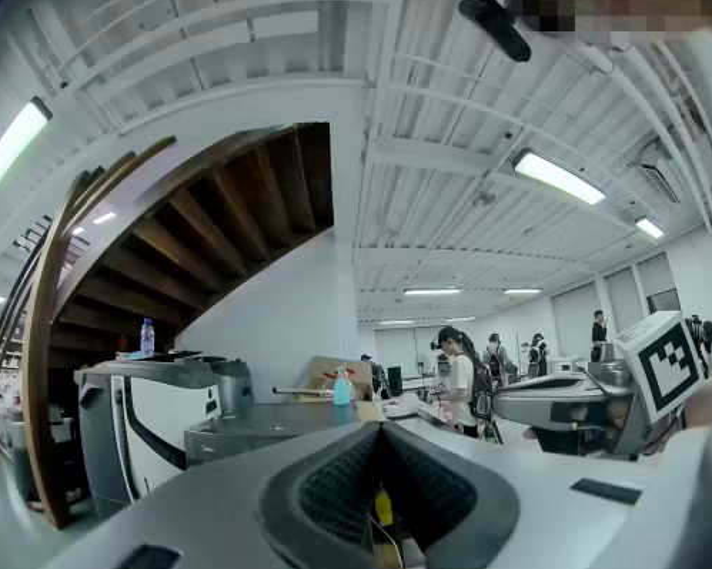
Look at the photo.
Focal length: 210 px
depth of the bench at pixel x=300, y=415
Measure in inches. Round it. 30 inches
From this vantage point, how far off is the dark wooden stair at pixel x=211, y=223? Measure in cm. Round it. 149 centimetres
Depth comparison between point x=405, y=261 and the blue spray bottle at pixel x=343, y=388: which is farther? point x=405, y=261
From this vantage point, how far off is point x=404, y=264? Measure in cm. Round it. 379 centimetres
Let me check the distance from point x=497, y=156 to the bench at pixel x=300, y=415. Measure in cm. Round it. 241 centimetres
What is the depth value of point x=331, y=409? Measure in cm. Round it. 85 centimetres
